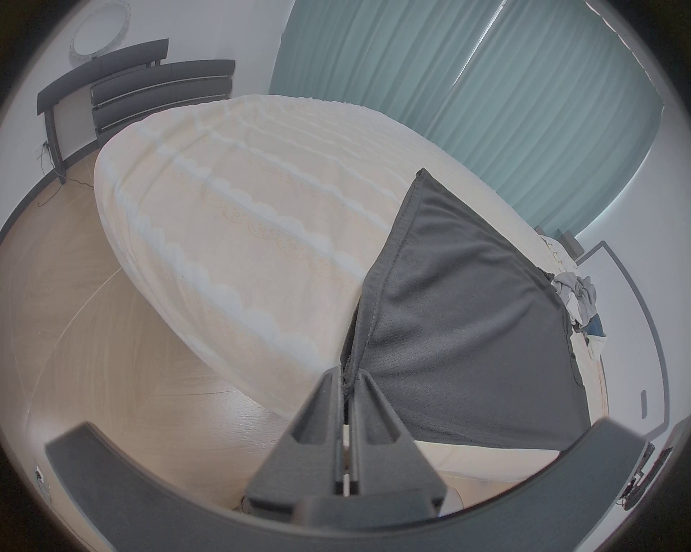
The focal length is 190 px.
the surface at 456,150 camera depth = 46 in
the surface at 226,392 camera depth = 15 in
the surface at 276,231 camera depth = 5 in
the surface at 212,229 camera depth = 5 in
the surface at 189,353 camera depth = 15 in
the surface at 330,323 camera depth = 5 in
